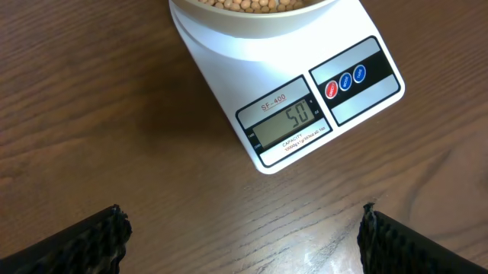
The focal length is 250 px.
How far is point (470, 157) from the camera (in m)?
0.228
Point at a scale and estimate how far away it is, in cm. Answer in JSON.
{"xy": [300, 83], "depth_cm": 20.9}
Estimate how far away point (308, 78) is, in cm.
21.0
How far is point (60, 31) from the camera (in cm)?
23.3
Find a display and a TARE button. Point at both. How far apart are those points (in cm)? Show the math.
Display: at (288, 121), depth ~ 21.0 cm
TARE button: at (346, 81), depth ~ 21.2 cm
Gap in the image plane ~ 6.1 cm
Depth gap = 21.2 - 21.0 = 0.2 cm
Total distance = sqrt(gap in the image plane**2 + depth gap**2) = sqrt(6.1**2 + 0.2**2) = 6.1 cm
